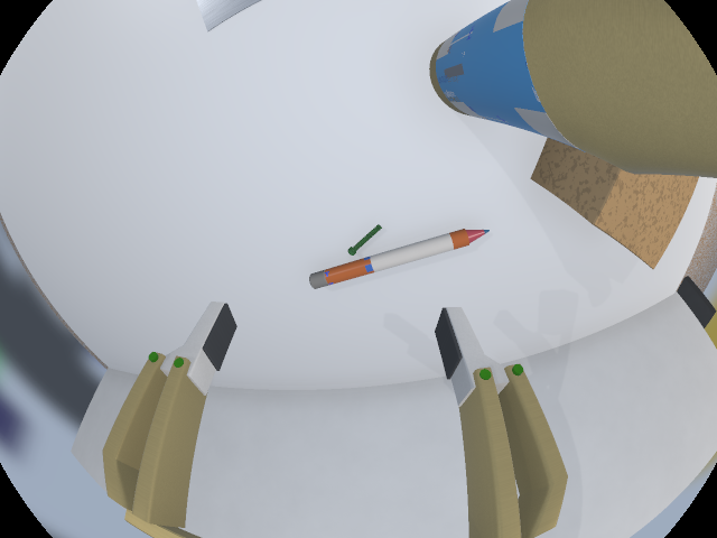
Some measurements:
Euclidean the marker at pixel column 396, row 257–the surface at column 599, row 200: 13.7 cm
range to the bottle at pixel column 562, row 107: 3.4 cm
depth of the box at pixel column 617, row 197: 7.8 cm
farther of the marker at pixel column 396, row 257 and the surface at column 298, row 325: The surface at column 298, row 325
